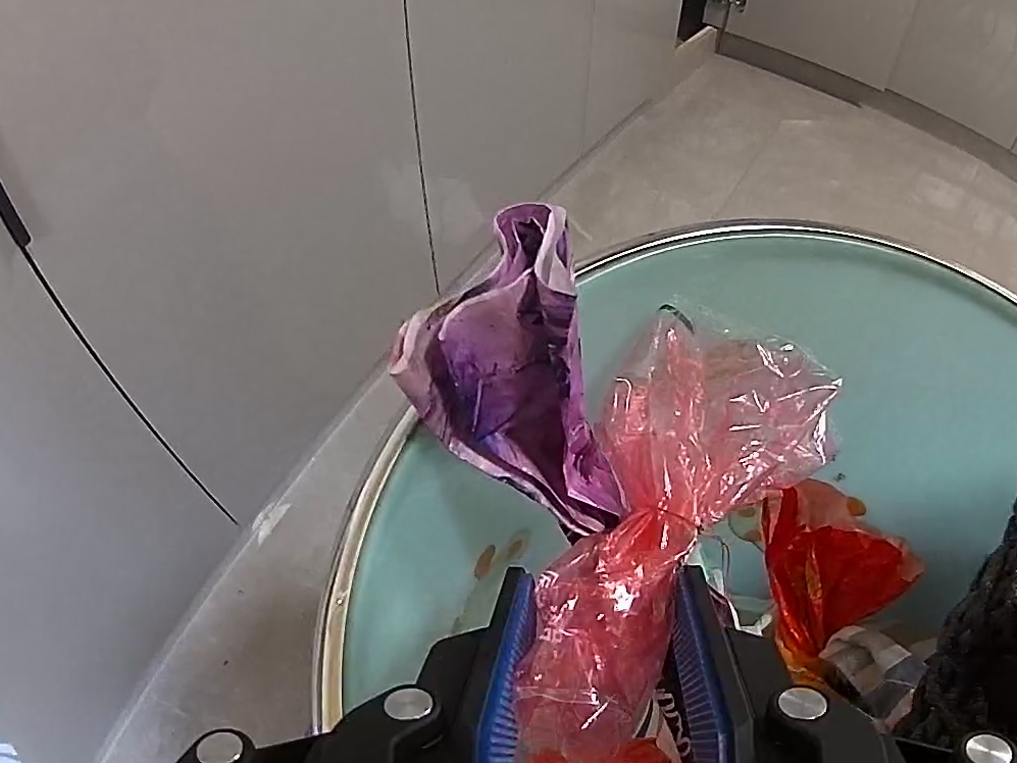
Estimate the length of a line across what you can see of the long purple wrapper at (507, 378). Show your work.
Physical size ≈ 3.1 cm
Edge pixels: (408, 398), (581, 364)
Size in pixels = sqrt((581 - 408)^2 + (398 - 364)^2) = 176 px
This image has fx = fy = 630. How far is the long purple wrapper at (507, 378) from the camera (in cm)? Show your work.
Distance from the camera = focal length * physical size / size in pixels = 630 * 3.1 / 176 = 11.1 cm
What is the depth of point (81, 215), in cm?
28.9
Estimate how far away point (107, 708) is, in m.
0.470
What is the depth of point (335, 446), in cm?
72.9
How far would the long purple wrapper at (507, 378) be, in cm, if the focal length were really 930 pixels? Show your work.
Distance from the camera = focal length * physical size / size in pixels = 930 * 3.1 / 176 = 16.4 cm
